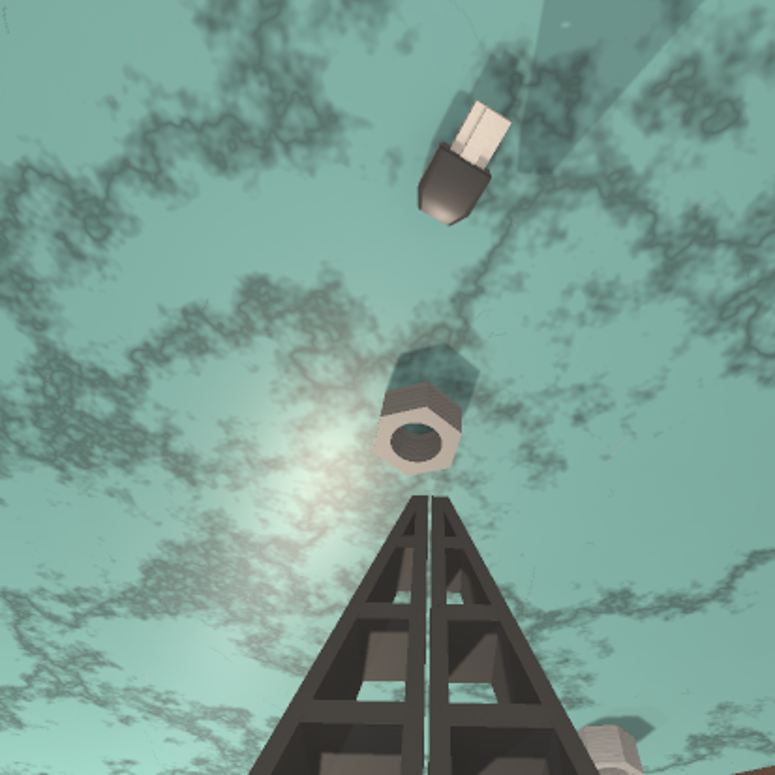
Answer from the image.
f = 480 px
the plug or the nut at (419, 445) closer to fingers
Answer: nut
would 3 inches of forward travel leave the gripper short of the nut at (612, 753)
Yes or no?
Answer: no
Give me the side offset to point (398, 235), measured from the fingertips. [inches]
Answer: 0.5 left
Find the gripper displacement, left-right and up-down in the camera view, that aligns it with the nut at (612, 753). [inches]
Answer: 4.7 right; 11.3 down
